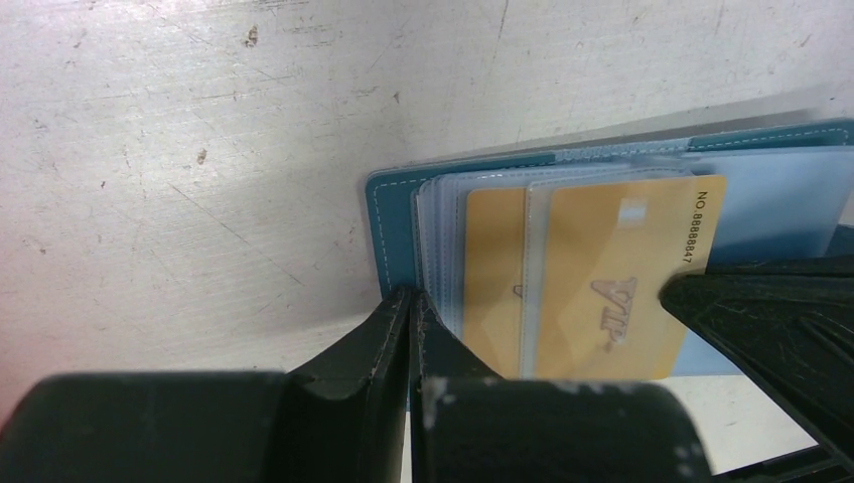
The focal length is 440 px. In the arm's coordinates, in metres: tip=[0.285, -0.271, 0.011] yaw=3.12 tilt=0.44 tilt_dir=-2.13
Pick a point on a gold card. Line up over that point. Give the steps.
Gold card: at (493, 205)
Where the gripper would land: (407, 289)
Gap right in the picture ~ 0.025 m
Gap up in the picture ~ 0.035 m
Picture right, in the arm's axes = (cos(yaw), sin(yaw)) = (cos(3.12), sin(3.12)) = (-1.000, 0.022)
Picture up, in the arm's axes = (-sin(yaw), cos(yaw)) = (-0.022, -1.000)
Move = gap right * picture right + gap up * picture up = 0.025 * (-1.000, 0.022) + 0.035 * (-0.022, -1.000) = (-0.026, -0.034) m
Target = tip + move = (0.285, -0.271) + (-0.026, -0.034) = (0.259, -0.305) m
Length of the move = sqrt((-0.026)**2 + (-0.034)**2) = 0.043 m
Lined up before the move (within 0.02 m)? 0.043 >= 0.02, so no
